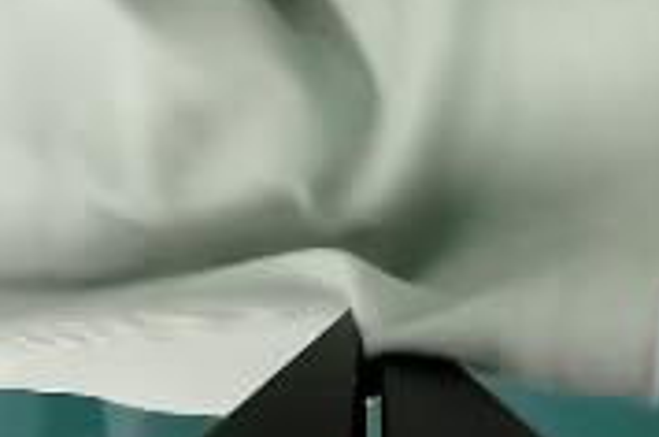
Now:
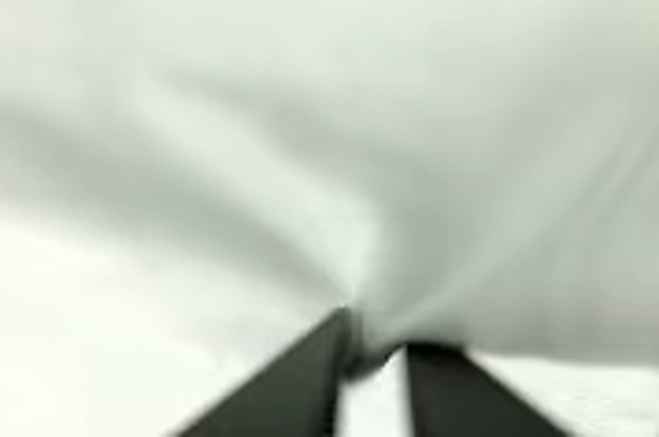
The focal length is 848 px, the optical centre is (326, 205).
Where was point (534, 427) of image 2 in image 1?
on the gripper
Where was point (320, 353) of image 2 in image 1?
on the gripper
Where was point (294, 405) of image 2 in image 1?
on the gripper
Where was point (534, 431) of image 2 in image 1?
on the gripper
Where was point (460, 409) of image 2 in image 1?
on the gripper
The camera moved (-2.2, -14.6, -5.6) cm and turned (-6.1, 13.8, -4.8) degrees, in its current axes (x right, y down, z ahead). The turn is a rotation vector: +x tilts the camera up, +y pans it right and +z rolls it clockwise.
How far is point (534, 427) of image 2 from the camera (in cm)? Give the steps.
Same point in image 1: it moves with the camera, so can't triangulate
Depth by eye ≈ 11.3 cm
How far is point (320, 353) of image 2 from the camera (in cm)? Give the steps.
Same point in image 1: it moves with the camera, so can't triangulate
Depth by eye ≈ 14.1 cm
